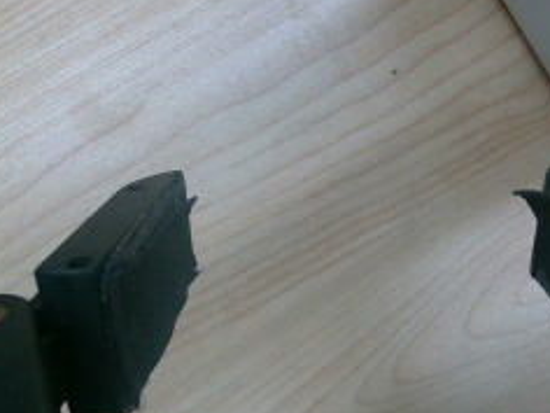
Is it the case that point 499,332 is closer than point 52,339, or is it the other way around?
point 52,339

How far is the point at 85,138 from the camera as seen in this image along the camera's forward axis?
0.628 feet

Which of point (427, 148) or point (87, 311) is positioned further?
point (427, 148)

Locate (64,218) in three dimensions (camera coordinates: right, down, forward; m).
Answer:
(-0.075, 0.004, 0.190)

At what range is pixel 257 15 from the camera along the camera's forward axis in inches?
7.49

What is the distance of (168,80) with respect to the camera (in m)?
0.191

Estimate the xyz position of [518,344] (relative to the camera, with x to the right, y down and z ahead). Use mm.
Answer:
(87, 49, 172)

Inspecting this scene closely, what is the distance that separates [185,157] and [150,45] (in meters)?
0.044

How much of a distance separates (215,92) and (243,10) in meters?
0.032

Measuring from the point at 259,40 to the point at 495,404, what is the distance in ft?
0.515

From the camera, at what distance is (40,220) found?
190 millimetres

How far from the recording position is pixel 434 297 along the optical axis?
176 mm

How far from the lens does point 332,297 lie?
7.05 inches

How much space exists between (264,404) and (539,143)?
0.451 ft

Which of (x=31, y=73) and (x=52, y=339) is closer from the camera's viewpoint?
(x=52, y=339)

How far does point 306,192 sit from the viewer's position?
18.3 centimetres

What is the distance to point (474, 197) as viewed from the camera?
178 mm

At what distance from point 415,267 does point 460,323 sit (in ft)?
0.084

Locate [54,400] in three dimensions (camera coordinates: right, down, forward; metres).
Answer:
(-0.027, 0.024, 0.066)

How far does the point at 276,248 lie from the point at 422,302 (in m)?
0.056

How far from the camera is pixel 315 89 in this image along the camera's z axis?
186 millimetres
